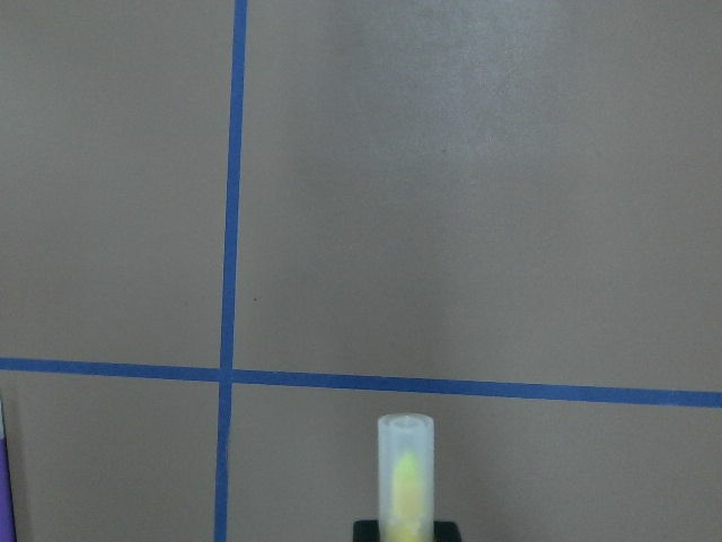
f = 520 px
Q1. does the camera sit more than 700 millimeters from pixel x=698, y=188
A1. Nope.

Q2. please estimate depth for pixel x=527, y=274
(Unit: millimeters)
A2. 357 millimeters or so.

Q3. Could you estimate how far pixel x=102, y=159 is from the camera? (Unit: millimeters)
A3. 408 millimeters from the camera.

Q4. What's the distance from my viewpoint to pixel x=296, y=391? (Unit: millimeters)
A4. Pixel x=296, y=391 sits about 379 millimeters away.

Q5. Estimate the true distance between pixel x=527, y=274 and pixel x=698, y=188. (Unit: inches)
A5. Looks like 4.9 inches.

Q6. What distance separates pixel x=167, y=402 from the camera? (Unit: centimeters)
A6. Around 39.4 centimeters.

